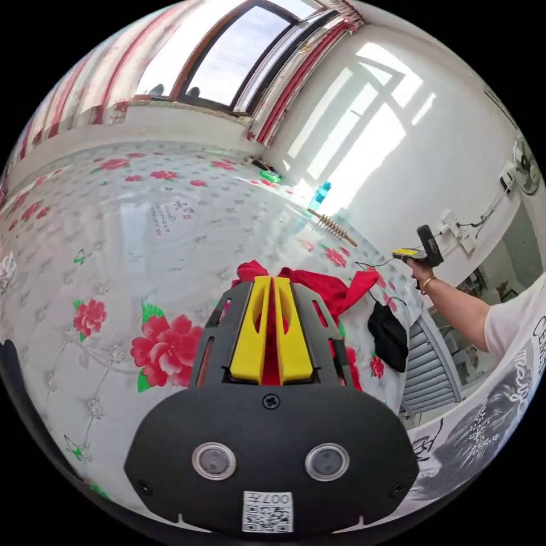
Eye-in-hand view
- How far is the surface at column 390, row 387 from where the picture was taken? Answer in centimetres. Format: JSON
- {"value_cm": 45.0}
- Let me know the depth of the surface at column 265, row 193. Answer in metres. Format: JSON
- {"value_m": 1.102}
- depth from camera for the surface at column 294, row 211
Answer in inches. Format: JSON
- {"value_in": 44.3}
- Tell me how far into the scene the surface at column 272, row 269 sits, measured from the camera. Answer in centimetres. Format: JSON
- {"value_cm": 58.6}
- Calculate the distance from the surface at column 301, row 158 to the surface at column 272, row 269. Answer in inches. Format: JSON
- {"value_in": 61.0}
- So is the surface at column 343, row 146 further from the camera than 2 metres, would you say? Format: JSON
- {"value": false}
